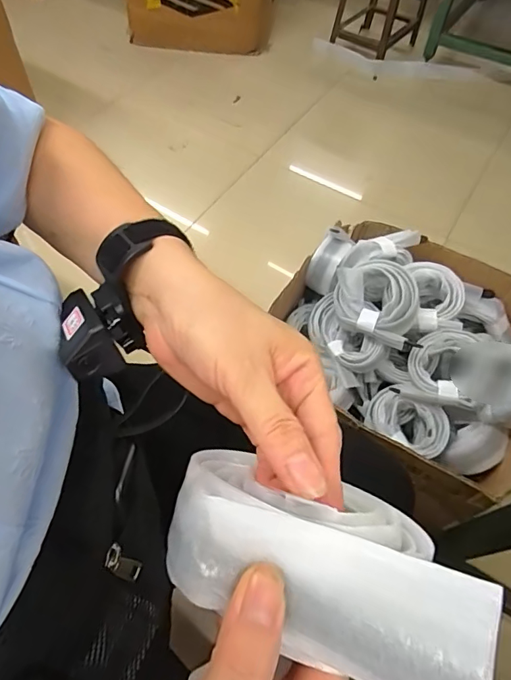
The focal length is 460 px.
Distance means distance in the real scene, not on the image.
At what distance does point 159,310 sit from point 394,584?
0.507 ft

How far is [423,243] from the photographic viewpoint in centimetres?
79.8

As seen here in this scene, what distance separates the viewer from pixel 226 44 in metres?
1.477

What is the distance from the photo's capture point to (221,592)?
0.195 metres

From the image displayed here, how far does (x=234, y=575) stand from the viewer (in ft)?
0.639

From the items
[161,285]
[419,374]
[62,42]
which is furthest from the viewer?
[62,42]

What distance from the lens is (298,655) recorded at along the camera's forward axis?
0.195 m

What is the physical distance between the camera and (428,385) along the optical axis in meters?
0.706

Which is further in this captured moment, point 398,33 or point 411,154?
point 398,33

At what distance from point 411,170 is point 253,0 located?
2.508ft

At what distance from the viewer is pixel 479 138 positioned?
1464 millimetres

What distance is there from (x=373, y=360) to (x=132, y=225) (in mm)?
537

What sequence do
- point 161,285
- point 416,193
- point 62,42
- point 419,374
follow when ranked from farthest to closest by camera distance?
point 62,42 → point 416,193 → point 419,374 → point 161,285

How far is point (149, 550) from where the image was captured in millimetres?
327

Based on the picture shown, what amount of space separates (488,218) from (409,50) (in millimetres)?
817

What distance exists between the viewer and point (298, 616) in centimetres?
19.0

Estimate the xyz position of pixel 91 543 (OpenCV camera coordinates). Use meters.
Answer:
(-0.098, 0.119, 0.281)

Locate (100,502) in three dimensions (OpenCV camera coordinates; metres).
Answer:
(-0.096, 0.098, 0.288)

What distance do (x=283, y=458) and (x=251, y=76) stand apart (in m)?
1.616

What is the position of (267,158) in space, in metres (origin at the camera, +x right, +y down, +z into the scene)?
(0.038, -0.630, 1.528)

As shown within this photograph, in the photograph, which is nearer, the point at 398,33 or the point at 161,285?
the point at 161,285

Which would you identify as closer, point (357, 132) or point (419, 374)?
point (419, 374)

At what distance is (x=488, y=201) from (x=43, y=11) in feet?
6.017
